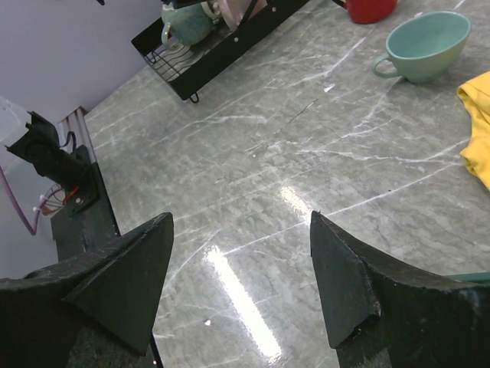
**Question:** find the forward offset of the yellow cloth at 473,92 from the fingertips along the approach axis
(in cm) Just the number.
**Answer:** 22.7

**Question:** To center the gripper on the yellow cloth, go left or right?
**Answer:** right

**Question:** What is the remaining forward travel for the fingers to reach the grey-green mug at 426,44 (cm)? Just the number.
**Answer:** 33.4

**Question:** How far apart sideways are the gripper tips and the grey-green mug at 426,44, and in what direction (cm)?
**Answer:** right by 24.6

